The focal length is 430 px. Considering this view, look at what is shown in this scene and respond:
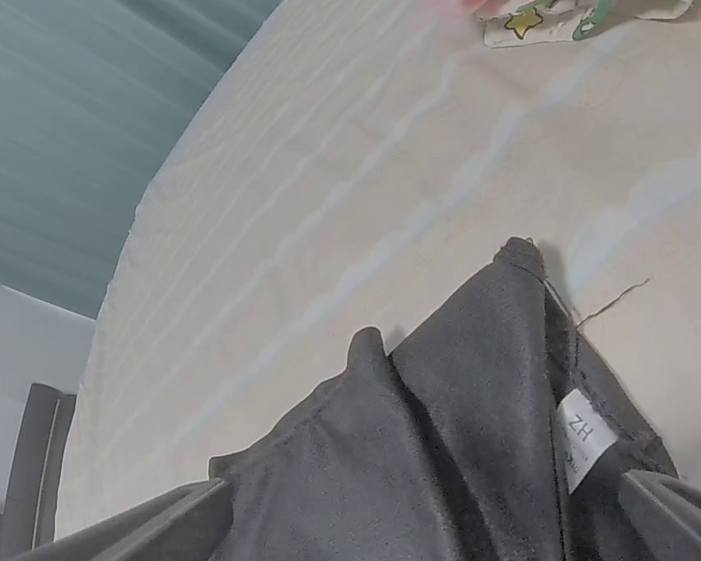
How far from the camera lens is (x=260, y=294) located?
31.0 centimetres

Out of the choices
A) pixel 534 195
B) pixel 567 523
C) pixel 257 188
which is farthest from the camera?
pixel 257 188

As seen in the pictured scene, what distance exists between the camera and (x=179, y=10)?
1222 mm

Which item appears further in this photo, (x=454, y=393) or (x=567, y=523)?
(x=454, y=393)

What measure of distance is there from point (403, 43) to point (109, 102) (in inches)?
61.27

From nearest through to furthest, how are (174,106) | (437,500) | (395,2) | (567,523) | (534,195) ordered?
(567,523)
(437,500)
(534,195)
(395,2)
(174,106)

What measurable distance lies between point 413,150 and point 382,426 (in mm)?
149

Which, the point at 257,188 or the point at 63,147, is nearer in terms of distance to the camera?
the point at 257,188

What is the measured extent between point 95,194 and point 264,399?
1.897m

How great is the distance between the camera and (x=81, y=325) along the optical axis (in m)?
2.292

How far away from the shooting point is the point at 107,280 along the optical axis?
2.163 meters

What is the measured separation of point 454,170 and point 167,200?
826 mm

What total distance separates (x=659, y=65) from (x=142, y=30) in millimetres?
1589

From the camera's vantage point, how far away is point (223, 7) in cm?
123.3

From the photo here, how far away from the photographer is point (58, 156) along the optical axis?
1580 millimetres

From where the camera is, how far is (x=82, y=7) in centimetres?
115.6

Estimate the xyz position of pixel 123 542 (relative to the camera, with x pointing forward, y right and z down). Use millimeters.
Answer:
(64, -41, 45)

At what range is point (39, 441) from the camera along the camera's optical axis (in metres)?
1.806

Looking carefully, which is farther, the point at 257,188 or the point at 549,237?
the point at 257,188

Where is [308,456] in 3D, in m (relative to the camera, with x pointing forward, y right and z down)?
(0.186, -0.020, 0.079)

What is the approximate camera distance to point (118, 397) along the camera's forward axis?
0.585 m

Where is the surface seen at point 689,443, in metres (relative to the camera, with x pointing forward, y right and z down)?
(0.083, 0.084, 0.042)
